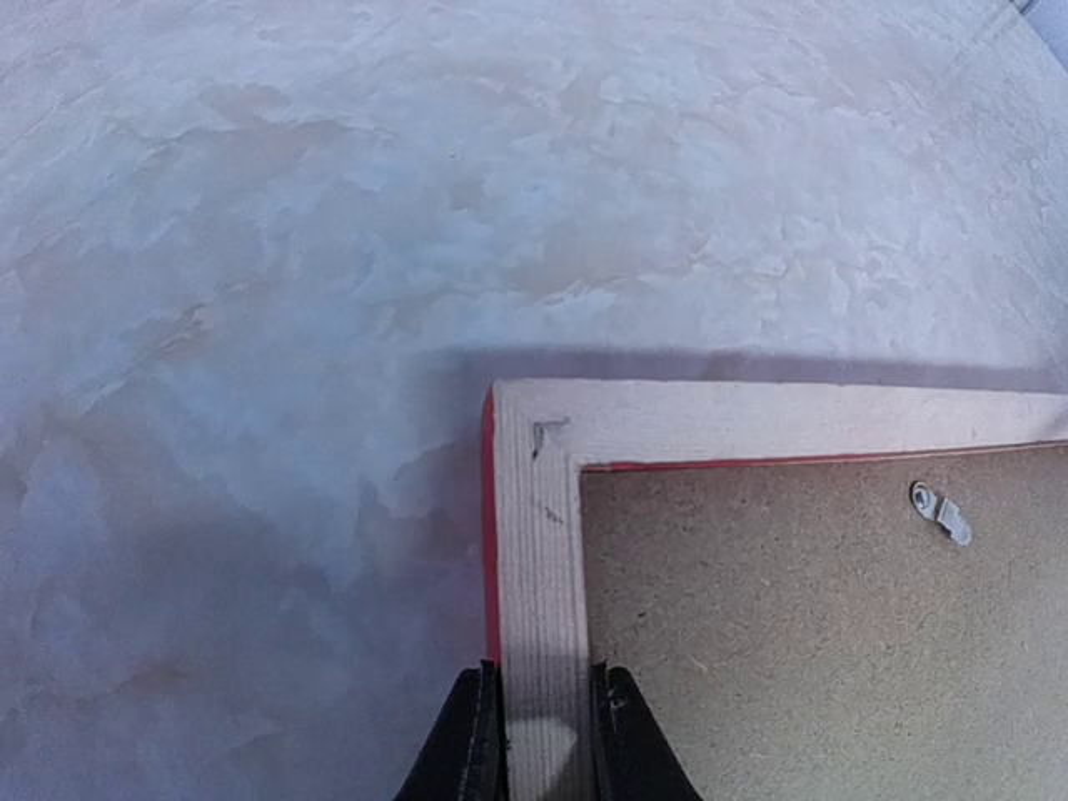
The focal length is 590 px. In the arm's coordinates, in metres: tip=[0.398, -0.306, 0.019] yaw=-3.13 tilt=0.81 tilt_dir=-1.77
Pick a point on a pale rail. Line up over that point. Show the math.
Pale rail: at (543, 551)
Spot straight below the gripper: (542, 693)
Gap right in the picture ≈ -0.002 m
Gap up in the picture ≈ 0.025 m
Picture right, in the arm's axes = (cos(yaw), sin(yaw)) = (cos(-3.13), sin(-3.13)) = (-1.000, -0.012)
Picture up, in the arm's axes = (-sin(yaw), cos(yaw)) = (0.012, -1.000)
Move = gap right * picture right + gap up * picture up = -0.002 * (-1.000, -0.012) + 0.025 * (0.012, -1.000) = (0.002, -0.025) m
Target = tip + move = (0.398, -0.306) + (0.002, -0.025) = (0.400, -0.331) m
Distance to move = sqrt(0.002^2 + (-0.025)^2) = 0.025 m
Lined up before the move (within 0.02 m)? 0.025 >= 0.02, so no
